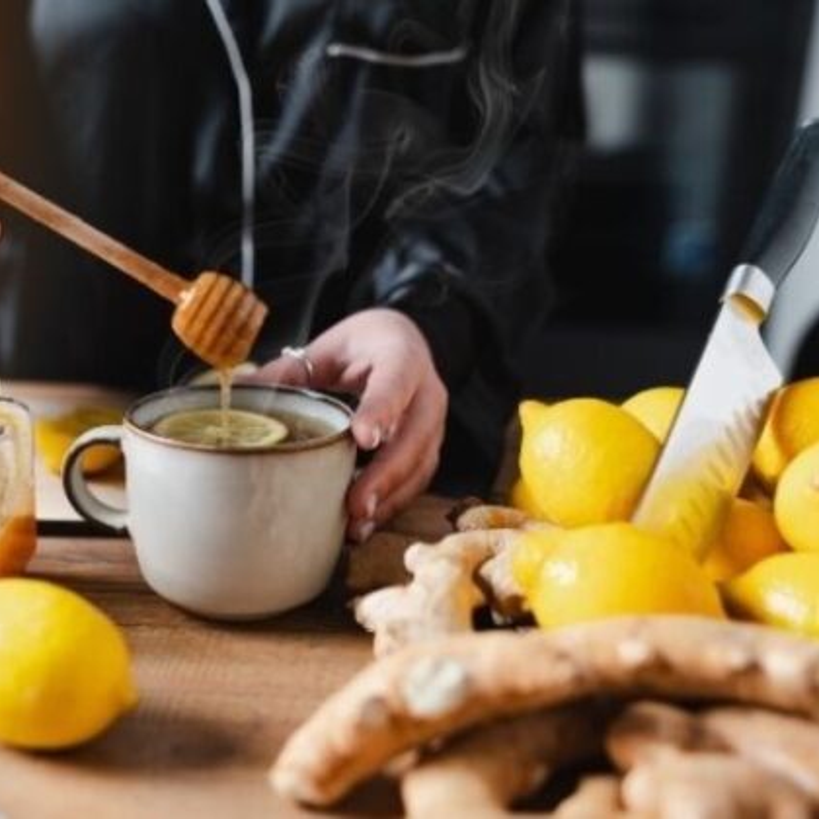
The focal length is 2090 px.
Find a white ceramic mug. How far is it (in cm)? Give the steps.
Location: (229, 502)
Endpoints: (65, 478), (346, 521)
Span in the image = √((346 − 65)² + (521 − 478)²) = 284 px
Real span ≈ 11.6 cm
Depth = focal length × real span / span in the image = 2090 × 11.6 / 284 = 85.4 cm
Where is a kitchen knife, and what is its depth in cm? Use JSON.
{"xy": [738, 357], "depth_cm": 86.6}
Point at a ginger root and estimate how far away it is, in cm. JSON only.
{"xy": [541, 681], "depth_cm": 71.6}
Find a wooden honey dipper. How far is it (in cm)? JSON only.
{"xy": [194, 299], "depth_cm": 87.5}
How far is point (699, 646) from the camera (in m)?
0.722
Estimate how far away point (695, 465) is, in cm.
85.3
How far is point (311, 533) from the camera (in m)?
0.864
